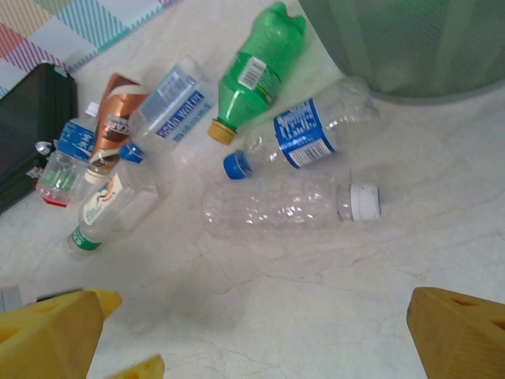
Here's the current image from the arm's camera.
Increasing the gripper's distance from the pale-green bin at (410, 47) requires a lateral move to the left.
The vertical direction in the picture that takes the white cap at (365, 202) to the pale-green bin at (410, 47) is up.
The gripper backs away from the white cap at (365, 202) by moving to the left.
